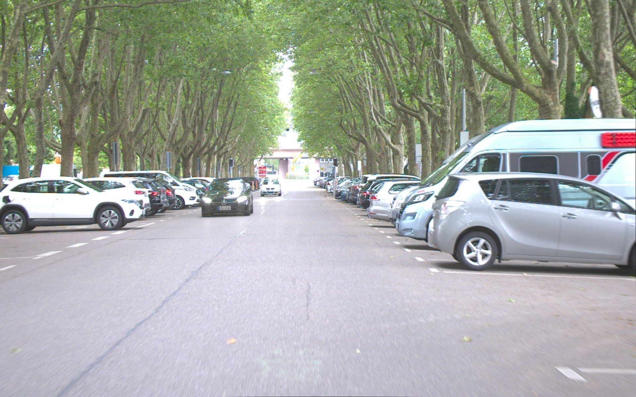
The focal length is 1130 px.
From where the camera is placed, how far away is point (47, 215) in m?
32.5

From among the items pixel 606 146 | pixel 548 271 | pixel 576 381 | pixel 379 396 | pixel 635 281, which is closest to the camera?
pixel 379 396

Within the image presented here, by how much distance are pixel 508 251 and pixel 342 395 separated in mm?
10763

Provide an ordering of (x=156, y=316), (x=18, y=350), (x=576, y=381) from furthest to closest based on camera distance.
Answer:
(x=156, y=316)
(x=18, y=350)
(x=576, y=381)

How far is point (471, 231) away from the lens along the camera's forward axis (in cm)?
1811

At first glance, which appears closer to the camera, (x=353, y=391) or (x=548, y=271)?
(x=353, y=391)

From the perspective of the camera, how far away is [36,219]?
3261 centimetres

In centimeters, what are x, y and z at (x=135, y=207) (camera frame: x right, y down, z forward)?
(-519, 38, 3267)

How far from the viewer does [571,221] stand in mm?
18059

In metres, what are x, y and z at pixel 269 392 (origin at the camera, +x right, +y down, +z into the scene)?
(-0.33, 1.40, 8.07)

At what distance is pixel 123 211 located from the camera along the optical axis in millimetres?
32634

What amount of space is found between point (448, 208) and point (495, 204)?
2.69ft

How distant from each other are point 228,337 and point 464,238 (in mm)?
8097

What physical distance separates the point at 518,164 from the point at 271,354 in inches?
549

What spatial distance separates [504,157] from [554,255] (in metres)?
5.15

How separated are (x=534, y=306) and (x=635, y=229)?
16.4ft

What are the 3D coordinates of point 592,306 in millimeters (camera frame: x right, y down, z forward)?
(3392, 1365, 13941)

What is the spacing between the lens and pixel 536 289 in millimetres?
15641

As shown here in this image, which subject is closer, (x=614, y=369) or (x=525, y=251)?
(x=614, y=369)

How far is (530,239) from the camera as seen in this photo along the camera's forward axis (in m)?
18.1

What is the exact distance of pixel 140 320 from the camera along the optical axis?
477 inches

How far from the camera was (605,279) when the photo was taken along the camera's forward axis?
17.7m

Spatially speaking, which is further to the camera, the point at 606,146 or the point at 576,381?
the point at 606,146
